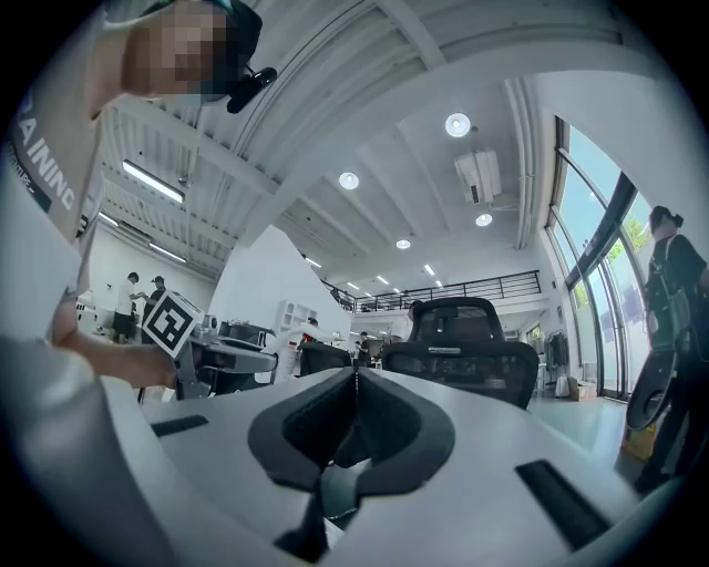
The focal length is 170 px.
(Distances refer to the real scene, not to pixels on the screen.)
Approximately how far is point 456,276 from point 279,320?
585.0 cm

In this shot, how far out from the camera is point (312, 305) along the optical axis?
4.54 meters

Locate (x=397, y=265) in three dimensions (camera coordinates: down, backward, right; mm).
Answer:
(-846, -6900, 1679)

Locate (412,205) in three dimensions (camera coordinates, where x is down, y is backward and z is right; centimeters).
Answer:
(-272.9, -522.6, 188.6)

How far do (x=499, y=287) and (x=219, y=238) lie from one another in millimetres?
7564

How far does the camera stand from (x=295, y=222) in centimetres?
582.9

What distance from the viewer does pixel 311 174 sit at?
4.379 feet

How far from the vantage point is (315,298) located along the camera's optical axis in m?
4.63

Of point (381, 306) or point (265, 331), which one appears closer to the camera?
point (265, 331)

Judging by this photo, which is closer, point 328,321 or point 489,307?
point 489,307

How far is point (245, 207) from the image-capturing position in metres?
2.07

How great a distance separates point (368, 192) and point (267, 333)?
488.7 centimetres

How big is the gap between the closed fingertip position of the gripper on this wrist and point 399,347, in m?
0.52

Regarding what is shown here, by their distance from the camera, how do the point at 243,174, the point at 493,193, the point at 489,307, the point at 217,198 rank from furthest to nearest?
the point at 493,193 → the point at 217,198 → the point at 243,174 → the point at 489,307

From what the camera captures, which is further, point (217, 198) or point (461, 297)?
point (217, 198)

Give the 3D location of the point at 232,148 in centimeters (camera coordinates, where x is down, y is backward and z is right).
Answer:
(-145.4, -122.6, -133.4)

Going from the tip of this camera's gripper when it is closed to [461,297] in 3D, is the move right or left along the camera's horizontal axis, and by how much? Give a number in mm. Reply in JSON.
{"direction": "right", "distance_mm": 333}

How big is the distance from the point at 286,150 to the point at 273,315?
125.05 inches

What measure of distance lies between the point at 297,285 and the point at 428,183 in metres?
4.80

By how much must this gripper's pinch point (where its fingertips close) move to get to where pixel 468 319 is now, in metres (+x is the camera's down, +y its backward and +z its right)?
(0.051, -0.341, 0.343)

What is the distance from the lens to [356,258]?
779.5 centimetres

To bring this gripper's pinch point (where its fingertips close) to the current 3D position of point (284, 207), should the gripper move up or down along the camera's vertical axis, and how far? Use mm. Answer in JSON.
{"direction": "up", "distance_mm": 934}

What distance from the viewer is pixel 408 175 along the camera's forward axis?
425.1 centimetres

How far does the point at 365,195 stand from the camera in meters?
5.08

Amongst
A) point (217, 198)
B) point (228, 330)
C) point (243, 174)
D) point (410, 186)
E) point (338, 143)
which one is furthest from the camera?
point (410, 186)

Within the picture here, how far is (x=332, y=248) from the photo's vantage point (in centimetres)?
707.2

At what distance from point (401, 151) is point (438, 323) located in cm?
488.9
